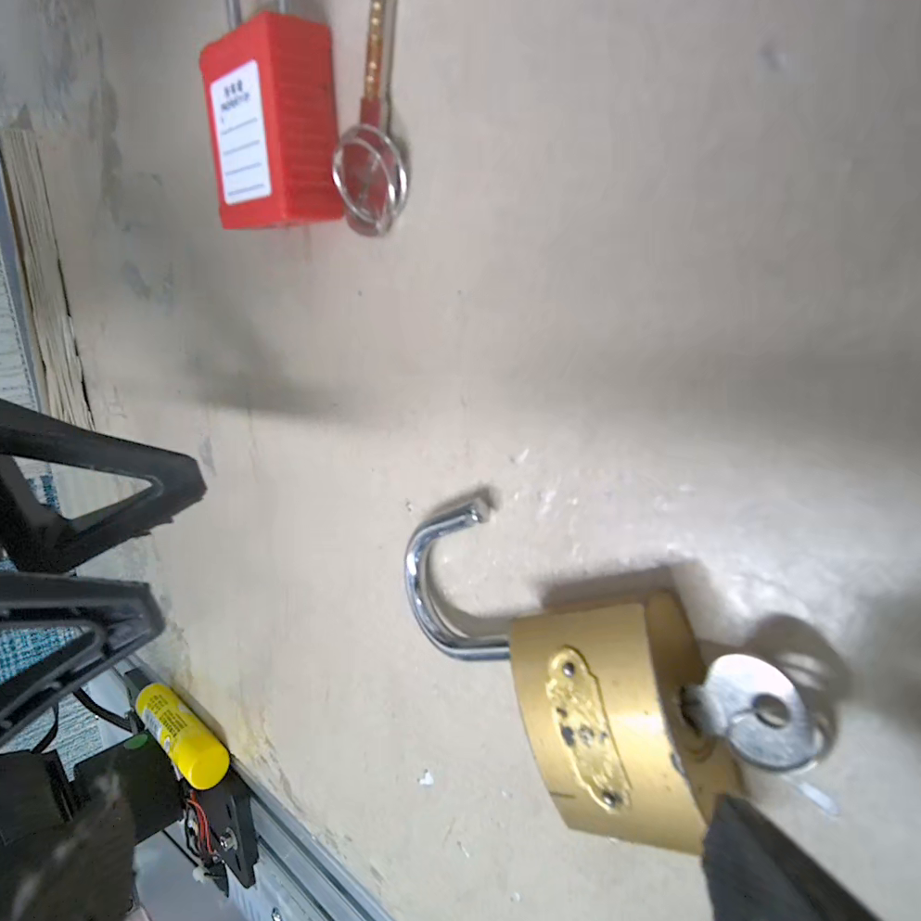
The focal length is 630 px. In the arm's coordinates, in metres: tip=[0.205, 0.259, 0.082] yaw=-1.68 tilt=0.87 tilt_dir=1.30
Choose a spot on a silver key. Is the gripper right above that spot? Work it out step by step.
Silver key: pixel (757, 709)
Going straight down, the gripper lands at: (605, 691)
Error right in the image ≈ 0.024 m
Error up in the image ≈ 0.004 m
Image right, in the arm's axes = (cos(yaw), sin(yaw)) = (cos(-1.68), sin(-1.68)) = (-0.109, -0.994)
Image up, in the arm's axes = (-sin(yaw), cos(yaw)) = (0.994, -0.109)
Move = error right * image right + error up * image up = 0.024 * (-0.109, -0.994) + 0.004 * (0.994, -0.109) = (0.001, -0.024) m
Goal = tip + move = (0.205, 0.259) + (0.001, -0.024) = (0.206, 0.235) m
Distance to move = sqrt(0.001^2 + (-0.024)^2) = 0.024 m
Lined up (within 0.02 m)? 0.024 >= 0.02, so no
